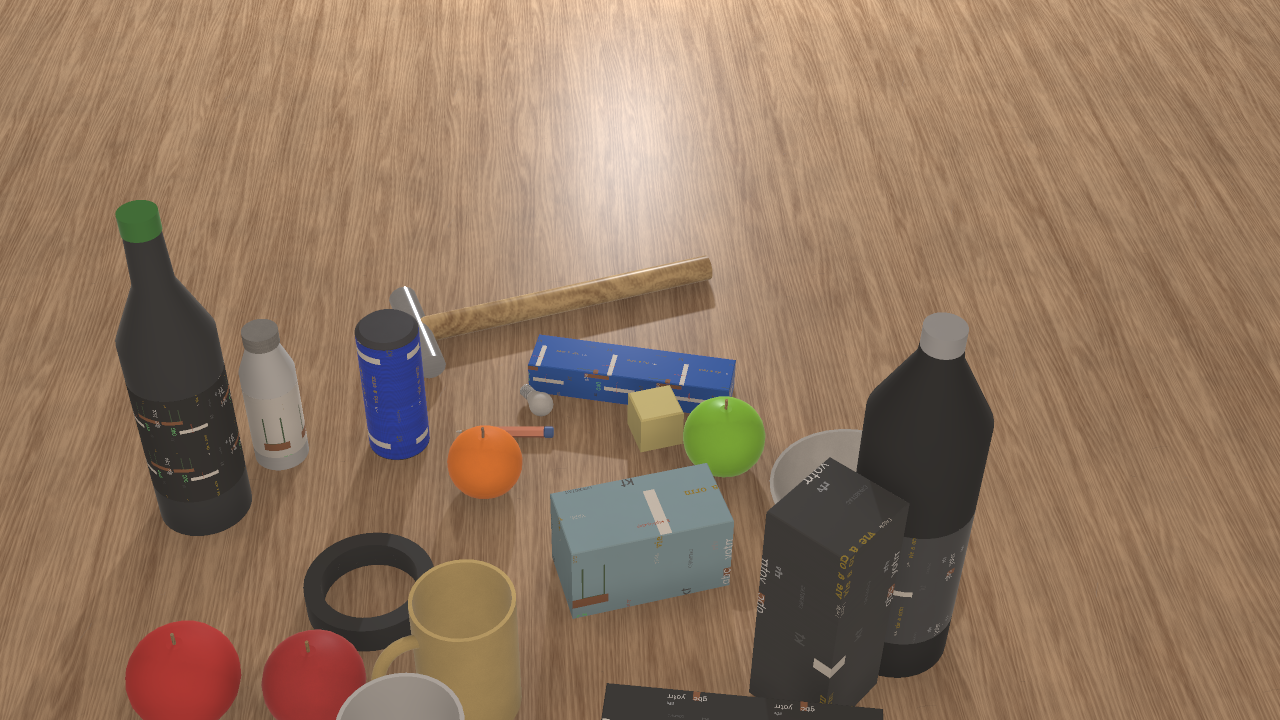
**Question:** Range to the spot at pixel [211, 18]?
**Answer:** 1.96 metres

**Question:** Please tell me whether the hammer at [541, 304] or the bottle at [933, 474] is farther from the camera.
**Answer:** the hammer

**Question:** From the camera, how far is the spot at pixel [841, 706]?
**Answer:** 1.07 metres

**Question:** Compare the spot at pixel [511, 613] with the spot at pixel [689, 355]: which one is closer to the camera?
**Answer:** the spot at pixel [511, 613]

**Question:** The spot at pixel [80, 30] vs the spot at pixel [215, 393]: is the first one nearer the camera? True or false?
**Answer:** false

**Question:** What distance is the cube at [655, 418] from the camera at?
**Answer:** 1.34 metres

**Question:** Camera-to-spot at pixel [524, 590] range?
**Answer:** 1.24 metres

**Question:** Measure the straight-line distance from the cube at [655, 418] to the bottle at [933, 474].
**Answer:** 0.36 metres

